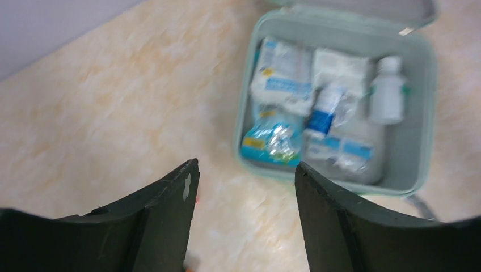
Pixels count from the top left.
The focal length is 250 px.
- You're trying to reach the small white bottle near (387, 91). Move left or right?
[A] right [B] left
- A
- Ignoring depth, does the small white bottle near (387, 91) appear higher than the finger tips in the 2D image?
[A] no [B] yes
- B
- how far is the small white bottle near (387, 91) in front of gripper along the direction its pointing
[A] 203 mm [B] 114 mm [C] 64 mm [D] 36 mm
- A
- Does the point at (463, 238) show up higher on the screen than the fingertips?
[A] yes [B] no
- B
